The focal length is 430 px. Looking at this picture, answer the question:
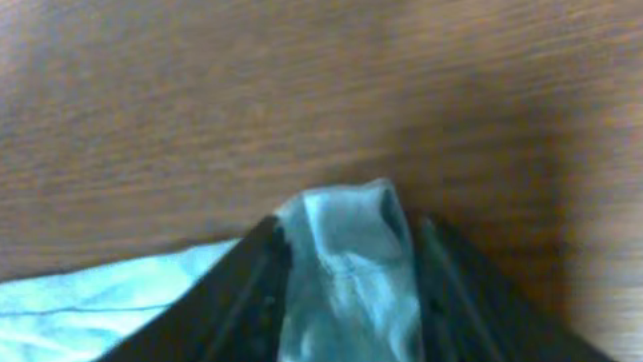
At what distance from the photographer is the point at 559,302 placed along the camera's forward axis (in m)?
0.081

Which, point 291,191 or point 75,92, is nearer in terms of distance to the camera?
point 291,191

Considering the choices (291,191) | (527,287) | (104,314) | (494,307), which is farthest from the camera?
(104,314)

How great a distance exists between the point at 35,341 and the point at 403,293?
5.44 inches

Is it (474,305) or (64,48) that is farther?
(64,48)

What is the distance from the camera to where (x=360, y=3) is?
97 millimetres

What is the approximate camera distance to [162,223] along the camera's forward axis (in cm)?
13.2

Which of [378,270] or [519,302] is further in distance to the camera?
[378,270]

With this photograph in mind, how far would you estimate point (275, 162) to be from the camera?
0.364 ft

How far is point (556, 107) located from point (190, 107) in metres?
0.093

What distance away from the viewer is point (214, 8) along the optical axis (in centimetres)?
11.8

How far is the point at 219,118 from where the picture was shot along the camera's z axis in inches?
4.69

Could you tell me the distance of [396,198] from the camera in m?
0.095

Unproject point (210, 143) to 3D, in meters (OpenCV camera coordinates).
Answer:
(-0.030, -0.010, 0.121)

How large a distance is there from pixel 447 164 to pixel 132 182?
0.097m

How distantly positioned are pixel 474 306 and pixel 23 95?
17.2cm

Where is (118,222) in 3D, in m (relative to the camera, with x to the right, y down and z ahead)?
(-0.064, 0.013, 0.141)

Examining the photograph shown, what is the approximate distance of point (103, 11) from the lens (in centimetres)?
14.0

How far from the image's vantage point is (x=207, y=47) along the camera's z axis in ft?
0.394

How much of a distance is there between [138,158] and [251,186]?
1.71 inches

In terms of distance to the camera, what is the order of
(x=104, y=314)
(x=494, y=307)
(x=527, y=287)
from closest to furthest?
(x=494, y=307), (x=527, y=287), (x=104, y=314)

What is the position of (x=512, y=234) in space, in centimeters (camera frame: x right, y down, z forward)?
(3.8, 1.1, 8.4)
